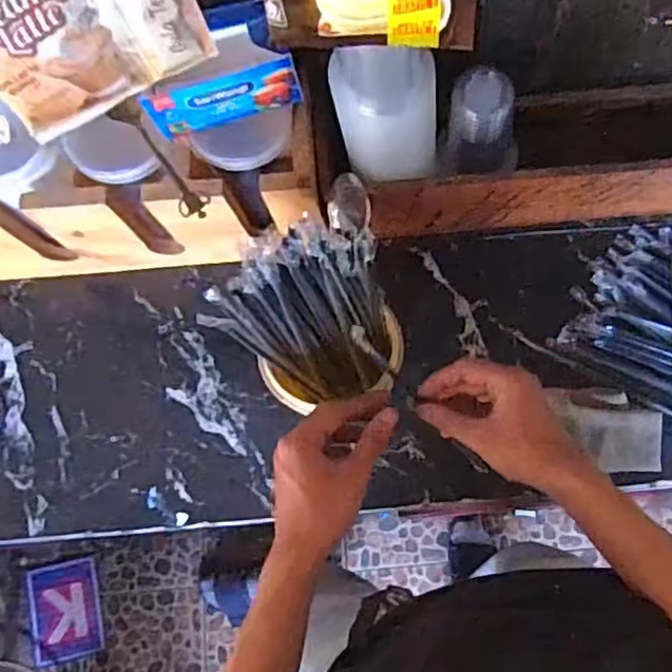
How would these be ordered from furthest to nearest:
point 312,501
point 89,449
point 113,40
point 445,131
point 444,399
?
point 89,449 > point 445,131 > point 444,399 > point 312,501 > point 113,40

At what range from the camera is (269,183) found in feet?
2.125

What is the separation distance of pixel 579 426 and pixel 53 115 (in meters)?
0.536

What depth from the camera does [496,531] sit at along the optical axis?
1306 mm

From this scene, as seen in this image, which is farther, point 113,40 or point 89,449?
point 89,449

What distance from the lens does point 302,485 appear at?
49.3cm

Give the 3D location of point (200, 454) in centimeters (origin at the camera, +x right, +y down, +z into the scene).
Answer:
(-13.6, 13.1, 73.4)

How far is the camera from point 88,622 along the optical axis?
138.4cm

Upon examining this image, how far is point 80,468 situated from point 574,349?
21.57 inches

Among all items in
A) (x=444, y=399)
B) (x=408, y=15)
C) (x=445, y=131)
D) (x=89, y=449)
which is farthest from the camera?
(x=89, y=449)

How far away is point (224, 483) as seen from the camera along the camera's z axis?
71.8 cm

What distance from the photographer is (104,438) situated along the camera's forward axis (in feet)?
2.483

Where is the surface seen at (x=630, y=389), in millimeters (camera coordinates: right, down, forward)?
(325, 60, 671)

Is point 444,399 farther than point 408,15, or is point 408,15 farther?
point 444,399

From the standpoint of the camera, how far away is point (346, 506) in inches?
19.57

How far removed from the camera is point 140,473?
0.739 metres

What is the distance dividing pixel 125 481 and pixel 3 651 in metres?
0.910

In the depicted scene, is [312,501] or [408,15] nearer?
[408,15]

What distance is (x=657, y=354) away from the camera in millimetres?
667

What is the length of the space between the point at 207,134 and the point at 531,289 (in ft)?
1.215

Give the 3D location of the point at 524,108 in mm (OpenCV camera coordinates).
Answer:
(221, -256, 736)

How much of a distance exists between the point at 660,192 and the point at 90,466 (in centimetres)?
67.8

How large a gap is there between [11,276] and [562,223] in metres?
0.628
